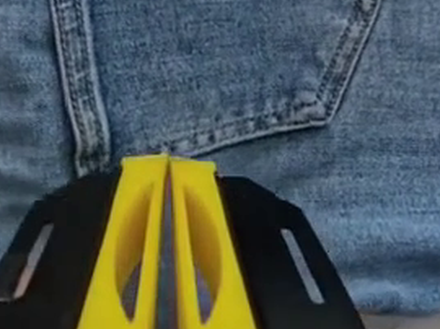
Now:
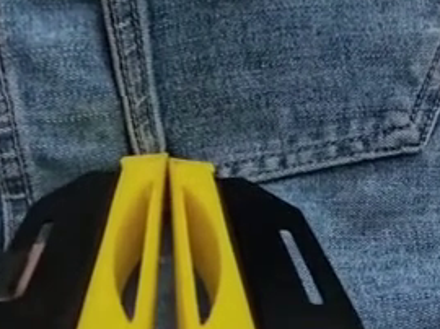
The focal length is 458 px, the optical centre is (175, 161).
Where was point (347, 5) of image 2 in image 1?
[264, 0]
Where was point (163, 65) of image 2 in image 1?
[104, 49]
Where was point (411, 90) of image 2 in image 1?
[318, 72]
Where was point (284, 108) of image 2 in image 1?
[211, 89]
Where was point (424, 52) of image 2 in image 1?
[329, 40]
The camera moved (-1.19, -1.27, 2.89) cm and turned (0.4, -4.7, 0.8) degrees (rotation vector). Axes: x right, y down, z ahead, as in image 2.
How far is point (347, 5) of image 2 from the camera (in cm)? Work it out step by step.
Match in image 1: (264, 0)
Lens distortion: too large to triangulate
Estimated depth ≈ 15.3 cm
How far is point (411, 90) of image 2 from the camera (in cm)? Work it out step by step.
Match in image 1: (318, 72)
Lens distortion: too large to triangulate
Estimated depth ≈ 15.4 cm
